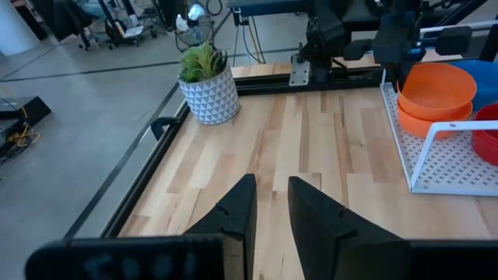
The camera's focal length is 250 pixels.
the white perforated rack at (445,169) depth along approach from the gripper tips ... 28 cm
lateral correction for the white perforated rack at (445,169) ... Right
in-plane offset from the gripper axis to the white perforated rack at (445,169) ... Right by 32 cm, down by 13 cm
